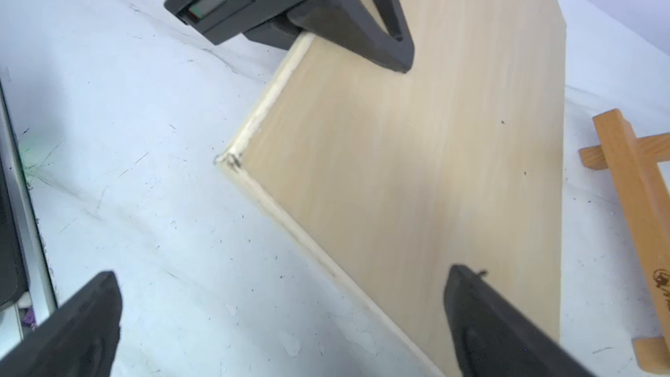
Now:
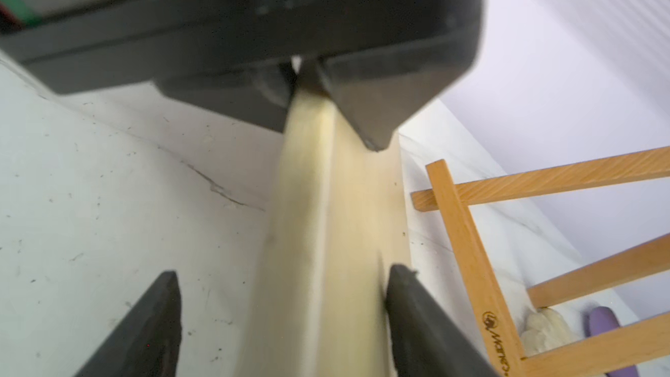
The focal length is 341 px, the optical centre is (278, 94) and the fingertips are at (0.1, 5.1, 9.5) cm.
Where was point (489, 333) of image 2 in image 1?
[660, 290]
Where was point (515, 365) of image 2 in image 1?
out of view
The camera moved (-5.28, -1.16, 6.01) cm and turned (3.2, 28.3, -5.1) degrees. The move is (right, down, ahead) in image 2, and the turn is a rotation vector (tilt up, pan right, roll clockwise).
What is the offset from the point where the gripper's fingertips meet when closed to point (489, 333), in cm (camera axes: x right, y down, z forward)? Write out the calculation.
Same point in image 1: (660, 290)
Lens distortion: small
Without the rotation = (660, 290) rotated by (-3.2, -28.3, 5.1) degrees = (394, 273)
Disparity in x = 394 - 489 = -95 px
Pixels from centre = 394 - 278 = 116 px
Depth = (focal length · move right - pixels from centre · move ahead) / disparity = (341 · (-5.28) - 116 · 6.01) / (-95) = (-1800.48 - 697.16) / (-95) = -2497.64 / (-95) = 26.3 cm
Right of the camera ≈ 16.3 cm
Down from the camera ≈ 17.3 cm
Offset = (right, down, depth) - fingertips = (16.3, 17.3, 26.3) - (0.1, 5.1, 9.5) = (16.2, 12.2, 16.8) cm
Between the fingers? no
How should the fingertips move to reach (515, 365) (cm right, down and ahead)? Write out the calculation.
Same point in image 1: out of view, so can't triangulate
Depth by eye ≈ 24.9 cm
Right of the camera ≈ 17.3 cm
Down from the camera ≈ 18.6 cm
Offset = (right, down, depth) - fingertips = (17.3, 18.6, 24.9) - (0.1, 5.1, 9.5) = (17.2, 13.5, 15.4) cm
Between the fingers? no
